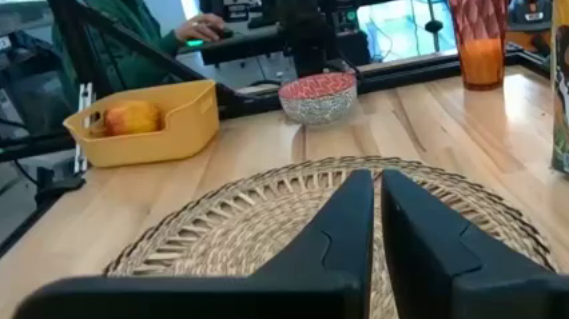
**Question:** Suppose I mirror this picture across its horizontal axis. Would the cup seen at column 477, row 0 then appear on the right or left?
**Answer:** right

**Question:** Is the horizontal gap from the cup seen at column 477, row 0 to the left edge bigger than half the image width?
**Answer:** yes

